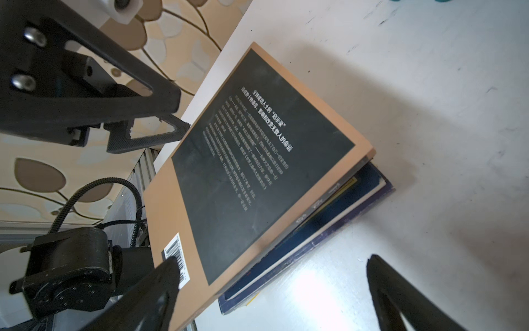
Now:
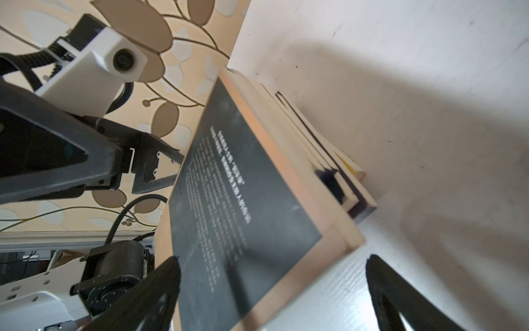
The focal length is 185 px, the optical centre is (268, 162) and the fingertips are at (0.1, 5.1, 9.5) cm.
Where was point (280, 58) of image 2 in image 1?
[289, 60]
